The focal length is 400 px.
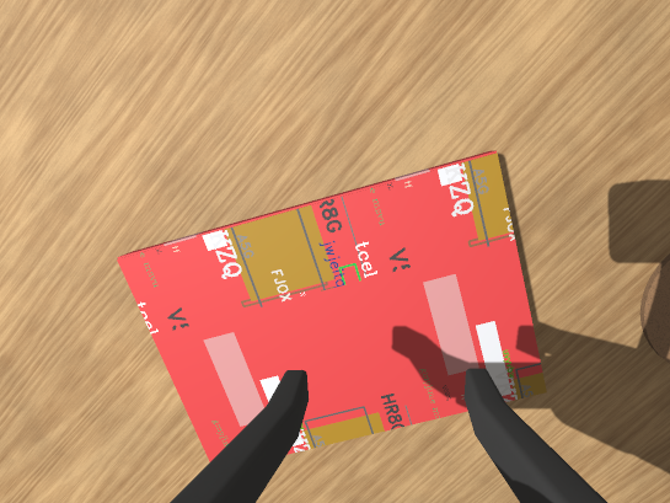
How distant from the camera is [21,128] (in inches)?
9.37

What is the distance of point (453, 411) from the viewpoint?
231 mm

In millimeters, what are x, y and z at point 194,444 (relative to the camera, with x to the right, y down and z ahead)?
(-88, 125, 276)

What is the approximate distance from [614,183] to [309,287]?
0.577 feet

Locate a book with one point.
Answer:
[346,306]

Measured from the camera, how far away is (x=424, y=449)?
25.6 centimetres

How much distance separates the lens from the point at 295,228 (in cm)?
21.7

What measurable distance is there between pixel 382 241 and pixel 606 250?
0.420 feet

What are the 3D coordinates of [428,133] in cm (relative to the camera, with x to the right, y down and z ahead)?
(5.0, -6.3, 20.8)

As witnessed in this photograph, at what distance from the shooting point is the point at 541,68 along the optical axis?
19.2 cm

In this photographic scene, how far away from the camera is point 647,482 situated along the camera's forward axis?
0.241m

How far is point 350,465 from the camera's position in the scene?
0.266 meters

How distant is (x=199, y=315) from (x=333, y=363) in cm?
7.9

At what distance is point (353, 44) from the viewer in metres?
0.203

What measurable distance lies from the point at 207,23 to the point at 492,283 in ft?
0.649
